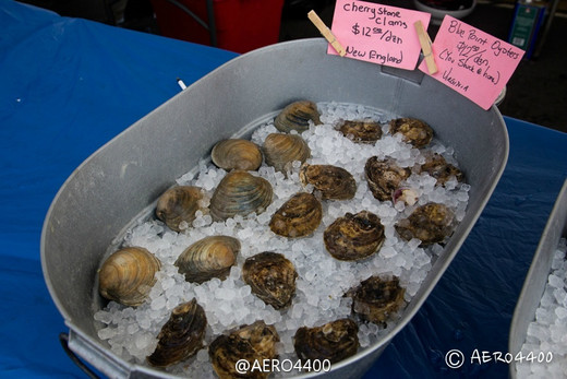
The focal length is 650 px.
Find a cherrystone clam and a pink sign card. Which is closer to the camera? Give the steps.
Cherrystone clam: pixel (208, 258), depth ≈ 77.5 cm
Pink sign card: pixel (472, 61), depth ≈ 86.2 cm
Compare the depths: 77.5 < 86.2
Answer: cherrystone clam
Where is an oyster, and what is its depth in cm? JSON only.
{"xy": [180, 335], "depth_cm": 71.1}
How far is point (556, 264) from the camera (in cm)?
79.4
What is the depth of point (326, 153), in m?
0.936
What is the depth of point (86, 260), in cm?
77.4
